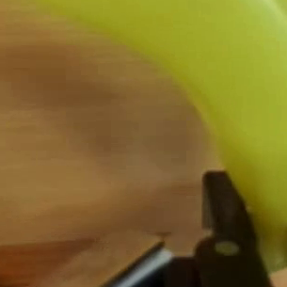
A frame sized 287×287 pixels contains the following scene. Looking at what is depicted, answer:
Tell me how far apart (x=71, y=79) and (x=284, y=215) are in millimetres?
66

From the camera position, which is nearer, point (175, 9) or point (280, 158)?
point (175, 9)

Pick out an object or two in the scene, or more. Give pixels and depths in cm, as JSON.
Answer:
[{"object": "yellow-green banana", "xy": [193, 11], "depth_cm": 11.7}]

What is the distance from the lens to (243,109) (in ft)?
0.430

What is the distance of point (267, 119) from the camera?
0.433 ft

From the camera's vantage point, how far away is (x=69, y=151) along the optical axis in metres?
0.184

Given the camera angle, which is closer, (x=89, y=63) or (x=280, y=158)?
(x=280, y=158)

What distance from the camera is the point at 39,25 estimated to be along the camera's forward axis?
0.172 m

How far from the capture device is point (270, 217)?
0.484ft

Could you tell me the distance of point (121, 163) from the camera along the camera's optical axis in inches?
7.37

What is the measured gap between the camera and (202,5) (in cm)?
11.6

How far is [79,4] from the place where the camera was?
0.392 feet

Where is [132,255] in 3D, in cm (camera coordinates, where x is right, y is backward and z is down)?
(-0.2, -12.3, 2.0)

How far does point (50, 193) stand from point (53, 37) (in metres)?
0.043

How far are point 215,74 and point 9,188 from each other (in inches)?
3.20

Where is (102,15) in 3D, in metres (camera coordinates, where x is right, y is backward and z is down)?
(-0.007, -0.120, -0.022)
